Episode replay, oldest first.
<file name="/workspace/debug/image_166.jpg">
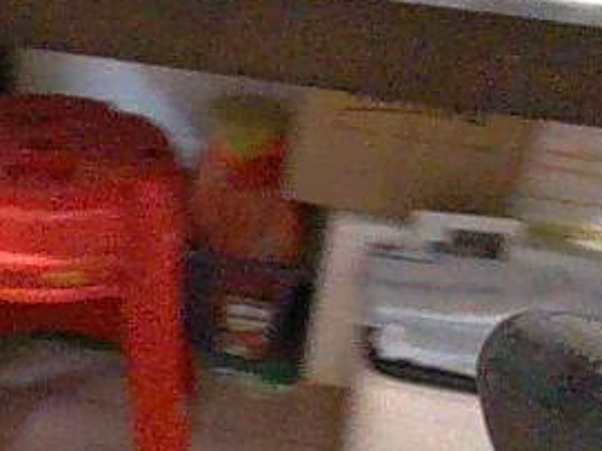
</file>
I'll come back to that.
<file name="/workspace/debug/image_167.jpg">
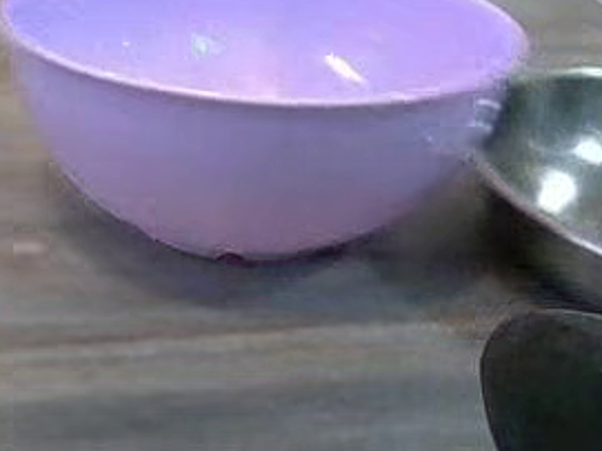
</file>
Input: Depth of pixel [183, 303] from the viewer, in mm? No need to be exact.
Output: 234 mm
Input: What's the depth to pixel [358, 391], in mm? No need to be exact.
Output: 213 mm
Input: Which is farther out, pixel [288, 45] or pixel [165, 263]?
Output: pixel [288, 45]
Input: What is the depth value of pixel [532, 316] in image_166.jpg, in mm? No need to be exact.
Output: 106 mm
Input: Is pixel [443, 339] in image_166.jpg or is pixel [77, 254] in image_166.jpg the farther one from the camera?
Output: pixel [443, 339] in image_166.jpg
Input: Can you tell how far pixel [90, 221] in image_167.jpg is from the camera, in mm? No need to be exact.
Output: 265 mm
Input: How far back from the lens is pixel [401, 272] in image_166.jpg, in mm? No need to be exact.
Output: 1167 mm
